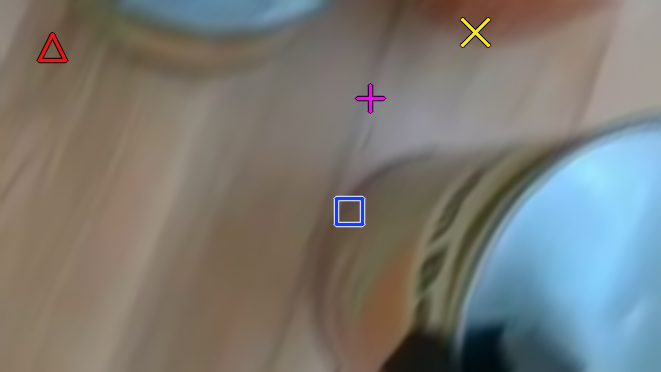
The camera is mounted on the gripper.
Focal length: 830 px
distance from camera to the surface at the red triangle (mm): 181
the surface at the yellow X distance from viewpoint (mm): 196
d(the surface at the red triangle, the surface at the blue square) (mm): 72
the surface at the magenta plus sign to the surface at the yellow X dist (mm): 30
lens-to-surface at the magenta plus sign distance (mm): 195
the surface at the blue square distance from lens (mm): 183
